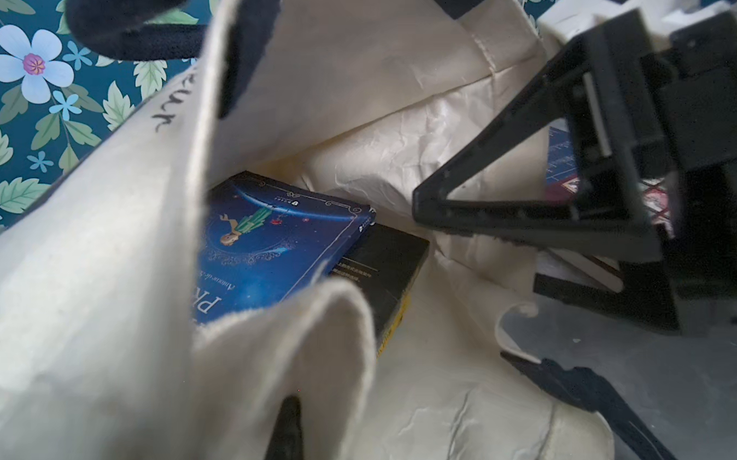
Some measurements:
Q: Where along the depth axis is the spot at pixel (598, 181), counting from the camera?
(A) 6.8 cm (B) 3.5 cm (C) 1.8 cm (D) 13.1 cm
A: D
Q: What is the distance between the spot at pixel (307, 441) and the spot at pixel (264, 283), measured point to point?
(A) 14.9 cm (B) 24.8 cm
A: A
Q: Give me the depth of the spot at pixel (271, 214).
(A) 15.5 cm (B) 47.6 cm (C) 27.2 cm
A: C
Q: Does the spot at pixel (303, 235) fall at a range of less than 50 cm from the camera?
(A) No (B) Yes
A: B
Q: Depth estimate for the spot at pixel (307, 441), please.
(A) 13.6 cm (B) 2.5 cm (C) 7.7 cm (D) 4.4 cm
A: C
